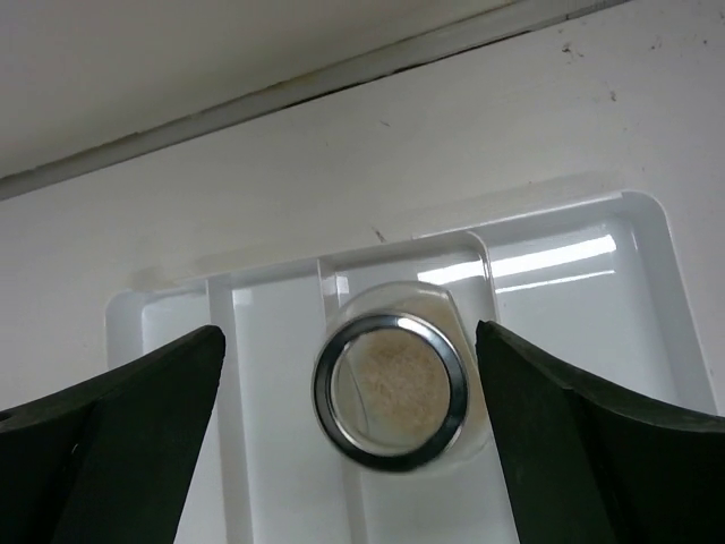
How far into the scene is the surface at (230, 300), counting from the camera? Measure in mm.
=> 326 mm
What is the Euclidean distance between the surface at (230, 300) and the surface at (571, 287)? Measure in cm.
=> 23.2 cm
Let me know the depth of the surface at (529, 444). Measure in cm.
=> 10.2 cm
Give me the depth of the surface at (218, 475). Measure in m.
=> 0.312 m
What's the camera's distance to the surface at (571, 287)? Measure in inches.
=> 10.9 in
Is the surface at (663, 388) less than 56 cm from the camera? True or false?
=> true
